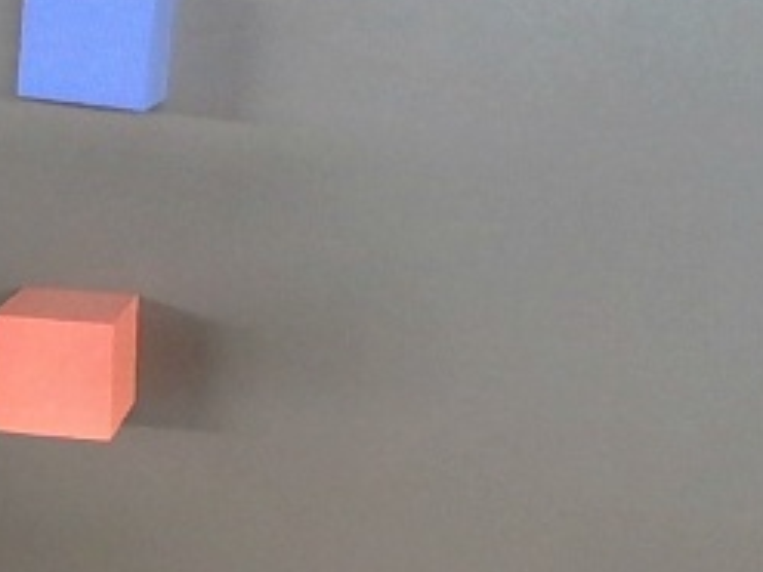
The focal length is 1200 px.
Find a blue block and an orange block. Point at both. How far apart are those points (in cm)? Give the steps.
Blue block: pixel (97, 35), depth ≈ 55.1 cm
Orange block: pixel (63, 344), depth ≈ 58.6 cm
Offset across the image ≈ 14.7 cm
Depth offset = 58.6 - 55.1 = 3.5 cm
Total distance = √(offset across the image² + depth offset²) = √(14.7² + 3.5²) = 15.1 cm
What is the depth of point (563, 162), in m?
0.607
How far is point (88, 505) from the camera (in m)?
0.670
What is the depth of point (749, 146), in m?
0.598
